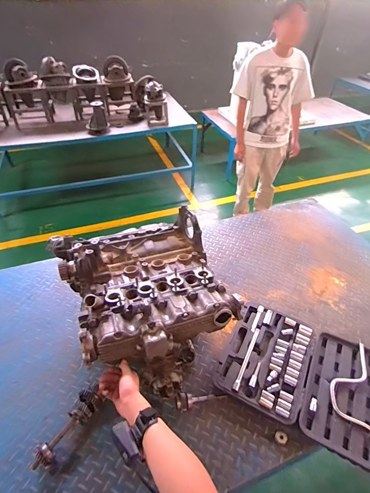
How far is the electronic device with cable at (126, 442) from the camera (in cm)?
53.6
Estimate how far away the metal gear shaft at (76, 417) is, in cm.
80.5
